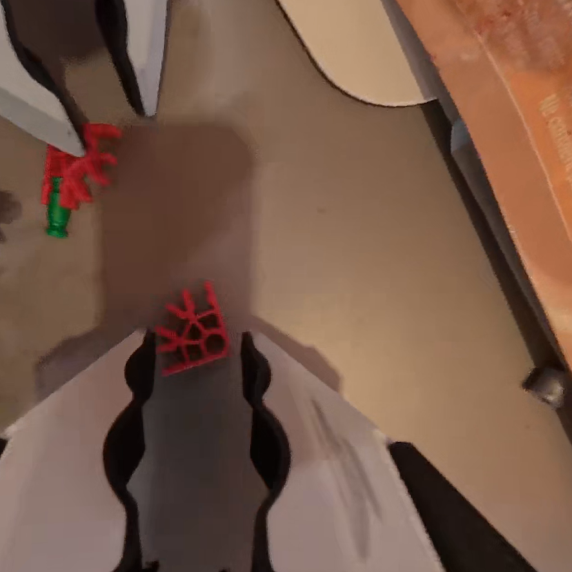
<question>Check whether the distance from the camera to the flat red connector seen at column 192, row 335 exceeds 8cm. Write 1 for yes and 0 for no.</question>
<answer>1</answer>
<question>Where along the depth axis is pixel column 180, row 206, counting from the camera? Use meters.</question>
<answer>From the viewpoint of this photo, pixel column 180, row 206 is 0.169m away.</answer>
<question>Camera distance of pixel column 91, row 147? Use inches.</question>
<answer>Along the camera's viewing axis, pixel column 91, row 147 is 6.4in out.</answer>
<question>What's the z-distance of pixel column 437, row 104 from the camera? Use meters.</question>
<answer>From the lens, pixel column 437, row 104 is about 0.175m away.</answer>
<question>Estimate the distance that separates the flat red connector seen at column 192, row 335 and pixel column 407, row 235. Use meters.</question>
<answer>In the real scene, the flat red connector seen at column 192, row 335 and pixel column 407, row 235 are separated by 0.073m, point to point.</answer>
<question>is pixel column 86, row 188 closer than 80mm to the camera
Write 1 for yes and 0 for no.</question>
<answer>0</answer>
